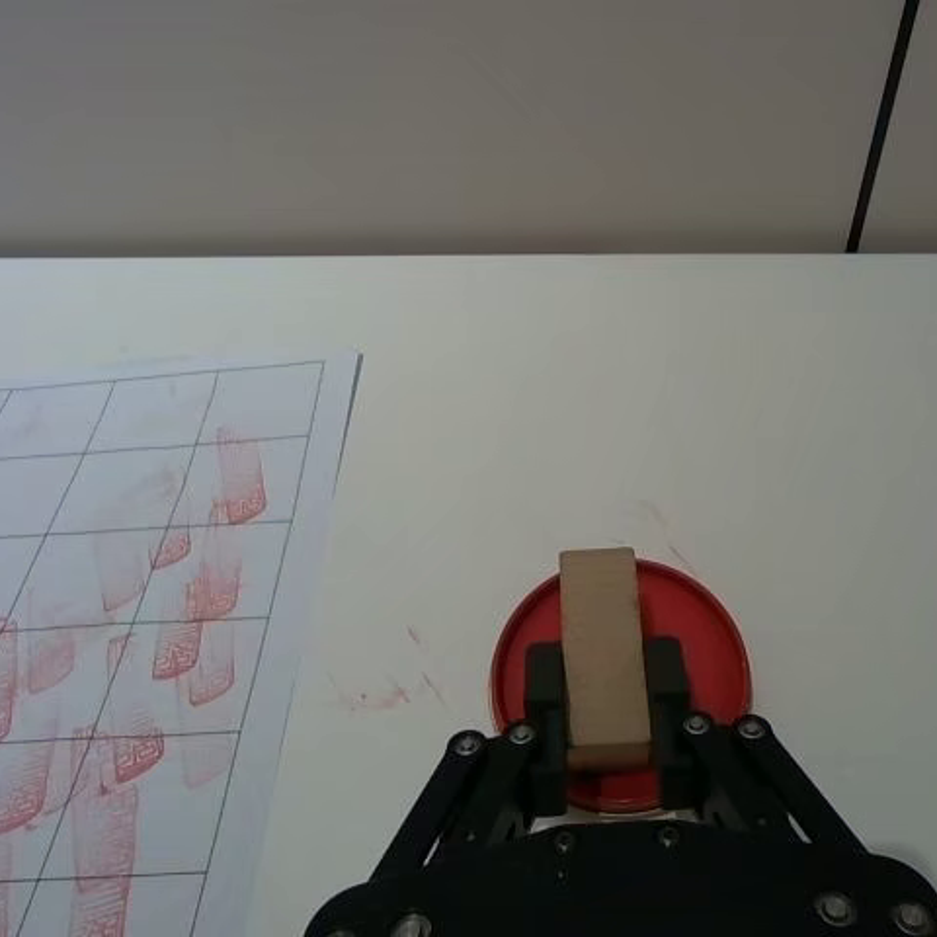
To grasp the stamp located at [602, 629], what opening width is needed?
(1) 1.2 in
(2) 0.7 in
2
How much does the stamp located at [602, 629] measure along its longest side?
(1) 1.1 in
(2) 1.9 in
2
